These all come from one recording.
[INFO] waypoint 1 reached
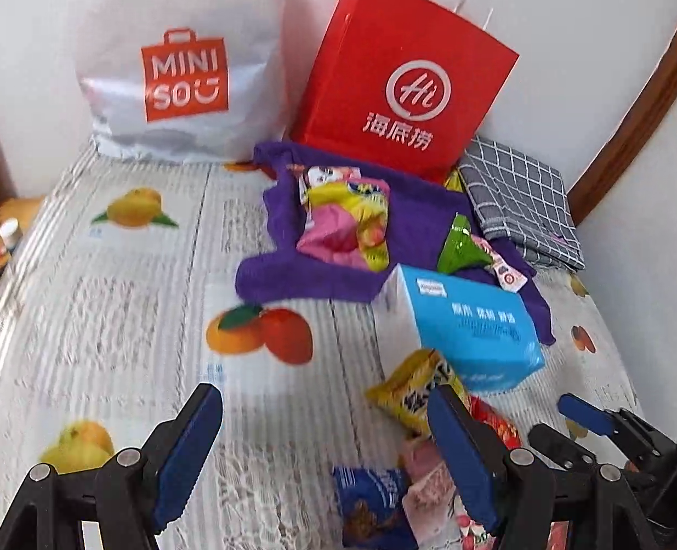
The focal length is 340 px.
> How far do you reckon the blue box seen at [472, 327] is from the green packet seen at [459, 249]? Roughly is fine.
14 centimetres
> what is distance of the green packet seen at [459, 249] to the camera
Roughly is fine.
36 centimetres
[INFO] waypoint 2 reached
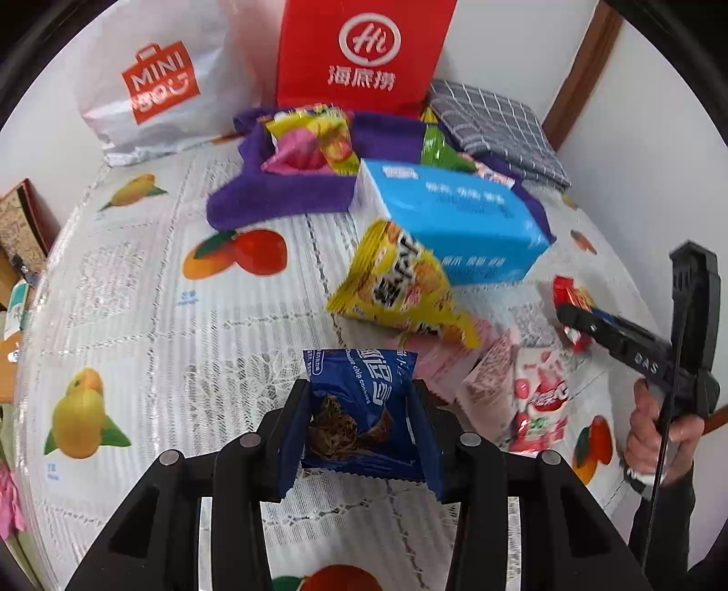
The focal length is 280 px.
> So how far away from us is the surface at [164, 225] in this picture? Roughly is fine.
20 centimetres
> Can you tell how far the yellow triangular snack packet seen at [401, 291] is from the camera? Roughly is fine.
15 centimetres
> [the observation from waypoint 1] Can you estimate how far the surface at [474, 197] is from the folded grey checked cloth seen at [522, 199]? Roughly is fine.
16 centimetres
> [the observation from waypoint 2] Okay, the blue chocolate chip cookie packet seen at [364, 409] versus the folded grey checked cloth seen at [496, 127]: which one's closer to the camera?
the blue chocolate chip cookie packet
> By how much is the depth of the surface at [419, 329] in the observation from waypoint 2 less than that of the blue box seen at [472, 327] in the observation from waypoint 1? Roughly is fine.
10 centimetres
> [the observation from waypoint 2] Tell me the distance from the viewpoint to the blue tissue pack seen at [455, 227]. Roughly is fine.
17 centimetres
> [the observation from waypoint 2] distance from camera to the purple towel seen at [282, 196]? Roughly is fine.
21 centimetres
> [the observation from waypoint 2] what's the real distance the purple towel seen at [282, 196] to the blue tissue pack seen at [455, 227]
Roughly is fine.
14 centimetres
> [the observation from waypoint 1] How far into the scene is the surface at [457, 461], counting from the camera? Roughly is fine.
8 centimetres
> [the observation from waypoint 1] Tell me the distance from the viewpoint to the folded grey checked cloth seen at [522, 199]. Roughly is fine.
54 centimetres
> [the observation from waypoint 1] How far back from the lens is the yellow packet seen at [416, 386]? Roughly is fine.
21 centimetres
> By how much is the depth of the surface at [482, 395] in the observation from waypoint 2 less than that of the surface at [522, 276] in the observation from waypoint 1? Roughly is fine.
25 centimetres
